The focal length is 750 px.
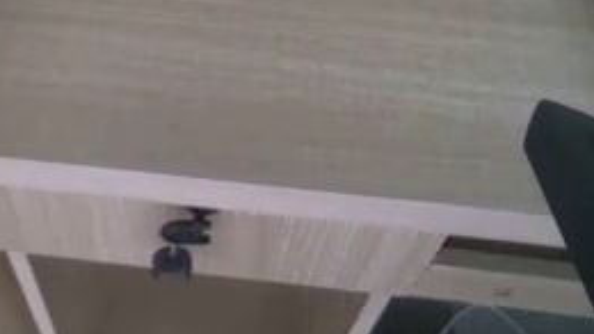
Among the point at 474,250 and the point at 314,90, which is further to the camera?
the point at 474,250

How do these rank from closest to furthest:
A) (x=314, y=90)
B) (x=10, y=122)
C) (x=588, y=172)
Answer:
1. (x=588, y=172)
2. (x=10, y=122)
3. (x=314, y=90)

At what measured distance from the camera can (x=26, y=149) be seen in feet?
1.191

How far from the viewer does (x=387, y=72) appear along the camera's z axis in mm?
430

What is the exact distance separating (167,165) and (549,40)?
0.238m

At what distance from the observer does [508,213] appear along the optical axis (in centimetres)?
39.1

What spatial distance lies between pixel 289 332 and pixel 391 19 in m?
0.569

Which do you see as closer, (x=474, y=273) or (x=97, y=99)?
(x=97, y=99)

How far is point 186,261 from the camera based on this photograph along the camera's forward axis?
42.7cm

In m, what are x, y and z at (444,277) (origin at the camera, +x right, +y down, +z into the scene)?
(0.089, 0.069, 0.489)

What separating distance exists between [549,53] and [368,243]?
148mm

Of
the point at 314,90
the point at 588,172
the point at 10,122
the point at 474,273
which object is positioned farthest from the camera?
the point at 474,273

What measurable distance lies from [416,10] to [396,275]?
0.162 meters

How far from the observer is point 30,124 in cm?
37.1

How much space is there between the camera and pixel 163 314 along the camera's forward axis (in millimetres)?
922

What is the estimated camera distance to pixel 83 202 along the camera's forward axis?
416 millimetres

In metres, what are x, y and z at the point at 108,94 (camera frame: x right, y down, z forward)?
(-0.100, -0.038, 0.390)

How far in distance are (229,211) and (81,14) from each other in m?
0.142

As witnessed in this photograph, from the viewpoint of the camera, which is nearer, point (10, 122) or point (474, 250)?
point (10, 122)

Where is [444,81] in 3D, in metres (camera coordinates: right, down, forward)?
(0.079, -0.047, 0.433)

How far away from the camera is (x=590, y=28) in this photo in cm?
47.3

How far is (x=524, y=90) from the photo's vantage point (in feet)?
1.436

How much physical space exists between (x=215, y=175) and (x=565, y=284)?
0.811 feet
